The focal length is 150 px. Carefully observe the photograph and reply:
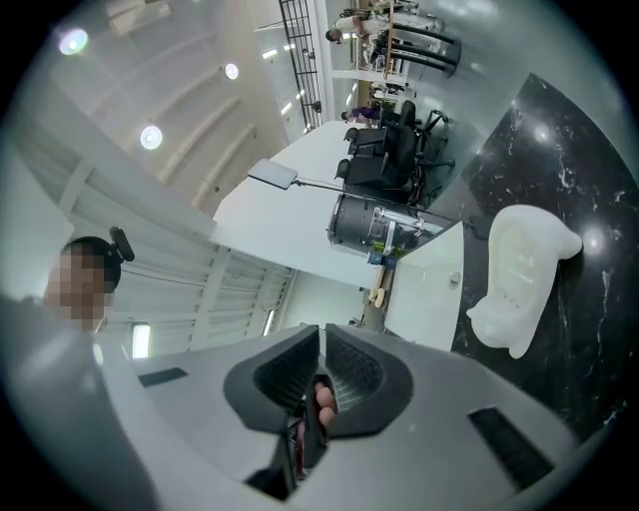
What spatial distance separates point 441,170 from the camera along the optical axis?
1.19 meters

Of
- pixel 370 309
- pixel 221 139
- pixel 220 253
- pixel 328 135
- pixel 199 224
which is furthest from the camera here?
pixel 221 139

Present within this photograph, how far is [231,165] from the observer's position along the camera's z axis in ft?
15.93

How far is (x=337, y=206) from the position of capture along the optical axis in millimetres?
1608

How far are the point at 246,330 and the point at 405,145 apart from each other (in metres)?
4.46

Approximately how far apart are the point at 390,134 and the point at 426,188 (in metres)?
0.74

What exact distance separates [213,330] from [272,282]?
2.00 m

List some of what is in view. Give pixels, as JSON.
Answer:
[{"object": "soap dish", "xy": [525, 270]}]

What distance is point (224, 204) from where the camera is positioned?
2.80 meters

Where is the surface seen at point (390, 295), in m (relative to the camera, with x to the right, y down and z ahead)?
(0.318, 0.198, 0.648)

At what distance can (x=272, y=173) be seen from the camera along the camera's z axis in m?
1.27

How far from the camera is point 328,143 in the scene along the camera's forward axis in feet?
9.76

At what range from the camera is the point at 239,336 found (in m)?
2.98

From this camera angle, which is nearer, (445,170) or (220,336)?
(445,170)

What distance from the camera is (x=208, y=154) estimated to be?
150.32 inches

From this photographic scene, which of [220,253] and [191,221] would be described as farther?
[220,253]

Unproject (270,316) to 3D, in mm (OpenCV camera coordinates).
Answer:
(-1467, 1817, 3988)

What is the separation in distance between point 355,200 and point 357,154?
40.27 inches
